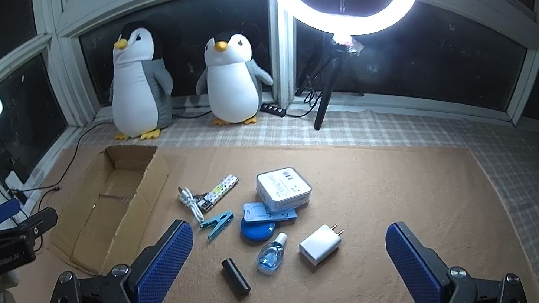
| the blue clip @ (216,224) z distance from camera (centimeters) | 33 |
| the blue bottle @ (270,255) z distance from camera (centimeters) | 29 |
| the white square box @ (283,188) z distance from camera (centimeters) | 34 |
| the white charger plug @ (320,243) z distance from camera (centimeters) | 29 |
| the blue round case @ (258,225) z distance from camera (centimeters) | 32 |
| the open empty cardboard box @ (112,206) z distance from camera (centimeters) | 34 |
